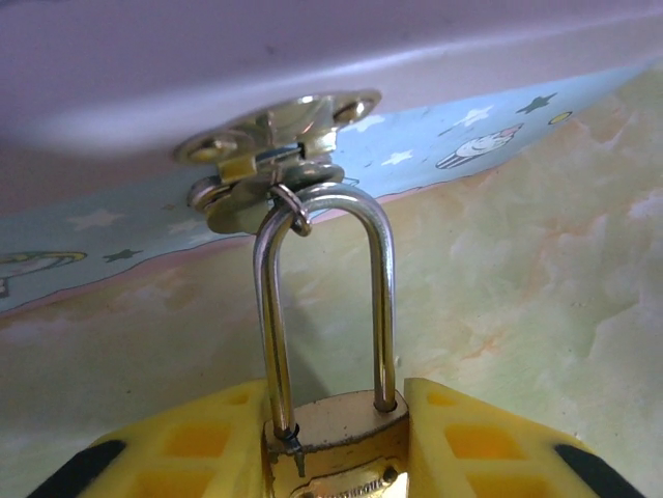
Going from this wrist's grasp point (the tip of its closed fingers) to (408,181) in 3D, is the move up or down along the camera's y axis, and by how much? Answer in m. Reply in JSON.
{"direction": "up", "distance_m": 0.046}

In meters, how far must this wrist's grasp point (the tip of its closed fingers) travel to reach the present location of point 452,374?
0.034

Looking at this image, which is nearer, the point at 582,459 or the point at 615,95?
the point at 582,459

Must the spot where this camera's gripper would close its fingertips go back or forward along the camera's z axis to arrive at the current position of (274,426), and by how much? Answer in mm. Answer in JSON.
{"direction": "back", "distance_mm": 21}

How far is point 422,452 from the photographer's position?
0.199 ft

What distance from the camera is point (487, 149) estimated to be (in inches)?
3.89

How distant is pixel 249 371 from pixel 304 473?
1.19 inches

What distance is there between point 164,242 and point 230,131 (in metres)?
0.045

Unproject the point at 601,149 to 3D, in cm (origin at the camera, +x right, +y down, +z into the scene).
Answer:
(9.0, -3.3, 13.4)

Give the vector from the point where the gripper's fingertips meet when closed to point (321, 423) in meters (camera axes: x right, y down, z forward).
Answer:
(-0.003, 0.004, -0.017)

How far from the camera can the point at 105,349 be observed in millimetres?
92

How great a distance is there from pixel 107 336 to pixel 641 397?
14.7 centimetres

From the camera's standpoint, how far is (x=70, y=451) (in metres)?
0.087

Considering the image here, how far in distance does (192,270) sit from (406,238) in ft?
0.188

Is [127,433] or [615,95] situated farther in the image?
[615,95]

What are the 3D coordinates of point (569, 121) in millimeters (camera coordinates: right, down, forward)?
(79, -42, 134)

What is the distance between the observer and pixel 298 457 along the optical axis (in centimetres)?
7.3

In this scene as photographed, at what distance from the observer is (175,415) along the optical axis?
0.072m

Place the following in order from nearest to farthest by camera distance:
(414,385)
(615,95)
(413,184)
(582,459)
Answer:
(582,459) < (414,385) < (413,184) < (615,95)

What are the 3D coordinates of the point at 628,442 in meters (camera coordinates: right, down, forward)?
(0.085, 0.055, 0.115)

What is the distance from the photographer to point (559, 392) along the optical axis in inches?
4.48

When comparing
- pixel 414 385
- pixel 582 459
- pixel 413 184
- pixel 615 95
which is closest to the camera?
pixel 582 459

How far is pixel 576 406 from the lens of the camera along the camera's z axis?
11.4cm

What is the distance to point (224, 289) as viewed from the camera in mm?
101

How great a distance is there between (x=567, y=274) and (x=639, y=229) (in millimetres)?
34

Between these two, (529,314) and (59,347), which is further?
(529,314)

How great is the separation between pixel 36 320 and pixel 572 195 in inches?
5.96
